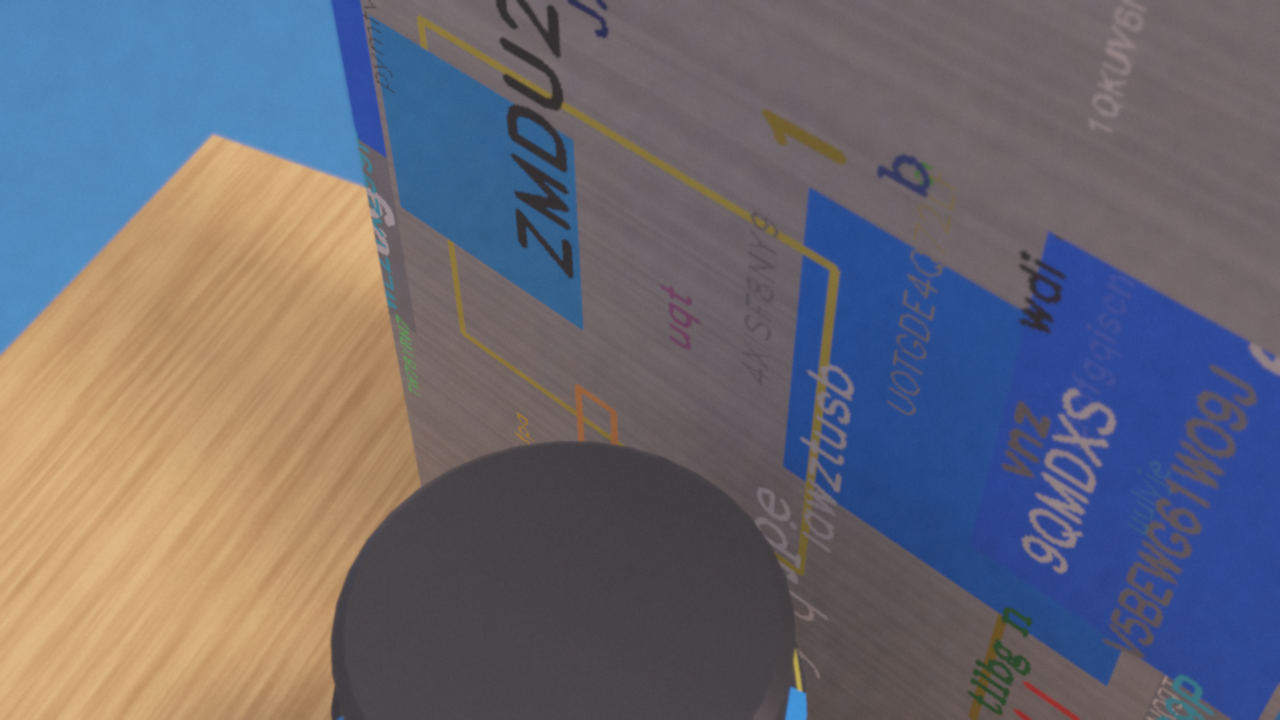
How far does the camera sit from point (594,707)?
8.2in
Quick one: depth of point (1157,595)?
8.5in
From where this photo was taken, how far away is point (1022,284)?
7.9in
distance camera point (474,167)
10.8in
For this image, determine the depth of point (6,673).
14.9in
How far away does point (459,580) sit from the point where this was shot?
8.6in
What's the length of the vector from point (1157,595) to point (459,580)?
3.6in
